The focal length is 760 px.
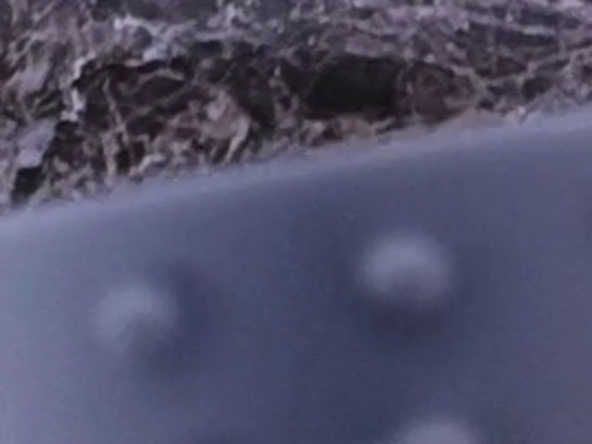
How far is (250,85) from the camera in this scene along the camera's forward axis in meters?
0.102

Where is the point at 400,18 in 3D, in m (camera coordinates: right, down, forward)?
(0.014, -0.028, 0.101)

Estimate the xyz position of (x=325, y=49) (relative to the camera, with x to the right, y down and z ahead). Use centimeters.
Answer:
(0.4, -2.3, 10.1)

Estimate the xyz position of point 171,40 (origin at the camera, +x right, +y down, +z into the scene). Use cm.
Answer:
(-1.8, -2.5, 10.4)

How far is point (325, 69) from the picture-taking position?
0.332ft

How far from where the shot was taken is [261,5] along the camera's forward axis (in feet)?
0.337

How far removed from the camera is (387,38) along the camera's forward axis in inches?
3.96

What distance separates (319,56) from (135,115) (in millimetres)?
27

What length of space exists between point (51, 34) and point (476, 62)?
0.201 feet

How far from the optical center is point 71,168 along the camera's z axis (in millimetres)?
104

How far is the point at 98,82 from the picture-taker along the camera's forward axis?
105 mm

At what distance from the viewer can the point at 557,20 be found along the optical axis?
9.8cm

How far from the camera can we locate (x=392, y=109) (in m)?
0.100

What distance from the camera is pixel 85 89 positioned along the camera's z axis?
105 millimetres
